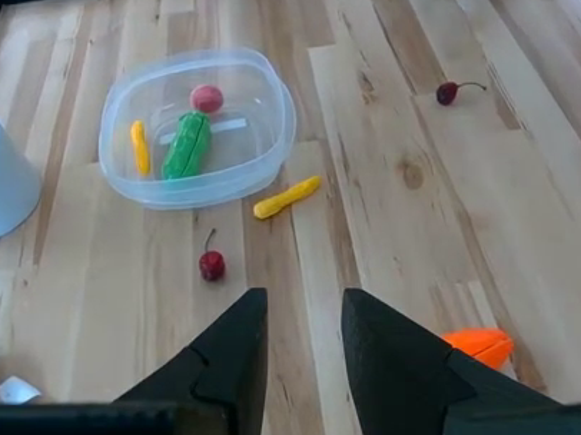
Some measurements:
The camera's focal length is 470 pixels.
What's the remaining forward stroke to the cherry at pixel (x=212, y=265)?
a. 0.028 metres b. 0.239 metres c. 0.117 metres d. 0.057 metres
b
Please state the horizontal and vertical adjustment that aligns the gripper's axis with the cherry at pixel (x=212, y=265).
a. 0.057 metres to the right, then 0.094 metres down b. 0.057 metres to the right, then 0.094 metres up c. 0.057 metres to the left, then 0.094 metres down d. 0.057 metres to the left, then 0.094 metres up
c
